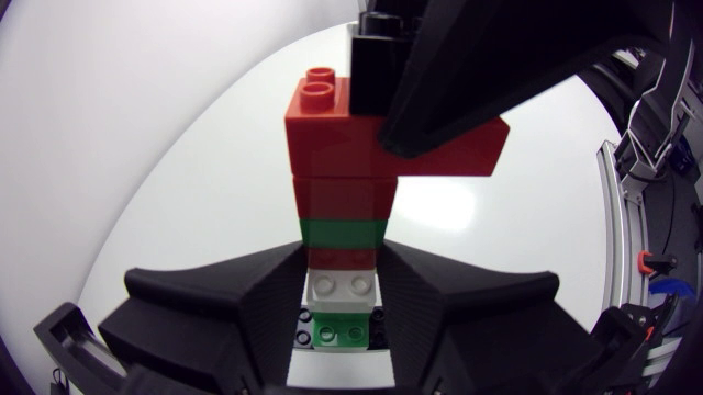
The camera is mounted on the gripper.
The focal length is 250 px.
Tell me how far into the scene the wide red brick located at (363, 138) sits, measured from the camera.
roughly 6 centimeters

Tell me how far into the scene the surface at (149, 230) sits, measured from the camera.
roughly 37 centimeters

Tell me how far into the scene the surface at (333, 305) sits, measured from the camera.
roughly 11 centimeters

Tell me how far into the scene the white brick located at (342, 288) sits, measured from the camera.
roughly 11 centimeters

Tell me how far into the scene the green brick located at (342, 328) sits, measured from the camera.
roughly 12 centimeters

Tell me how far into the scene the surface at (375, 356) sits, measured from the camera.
roughly 20 centimeters

